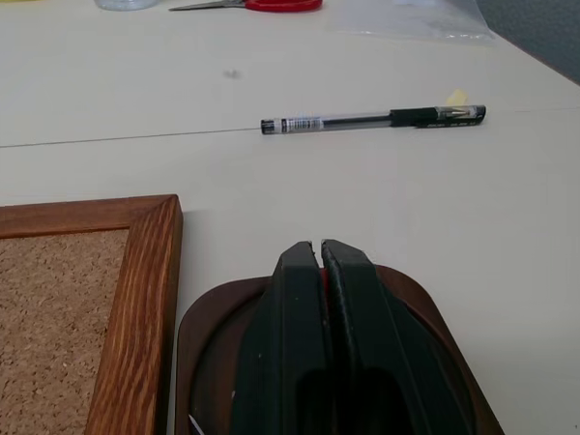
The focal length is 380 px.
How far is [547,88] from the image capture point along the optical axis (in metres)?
0.296

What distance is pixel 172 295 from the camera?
13.9 centimetres

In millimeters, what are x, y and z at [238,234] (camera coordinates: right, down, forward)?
(-23, 8, 171)

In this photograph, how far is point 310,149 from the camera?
22.5 centimetres

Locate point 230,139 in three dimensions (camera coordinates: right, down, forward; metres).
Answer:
(-0.036, -0.047, 0.229)

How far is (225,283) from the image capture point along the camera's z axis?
0.448 feet

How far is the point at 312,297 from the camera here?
70mm

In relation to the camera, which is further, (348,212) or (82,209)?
(348,212)

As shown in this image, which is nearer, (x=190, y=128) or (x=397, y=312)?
(x=397, y=312)

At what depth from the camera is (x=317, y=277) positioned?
7.5 centimetres

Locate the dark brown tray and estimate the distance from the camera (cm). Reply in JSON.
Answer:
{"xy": [428, 301], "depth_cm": 13.1}

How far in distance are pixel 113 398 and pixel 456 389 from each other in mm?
99

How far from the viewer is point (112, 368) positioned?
11.1 cm

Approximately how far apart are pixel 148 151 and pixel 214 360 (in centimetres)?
14.3

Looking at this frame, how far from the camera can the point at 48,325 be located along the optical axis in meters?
0.122

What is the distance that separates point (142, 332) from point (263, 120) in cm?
15.3

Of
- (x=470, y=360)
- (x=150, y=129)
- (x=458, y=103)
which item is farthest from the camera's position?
(x=458, y=103)

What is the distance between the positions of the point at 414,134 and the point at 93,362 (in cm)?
21.1
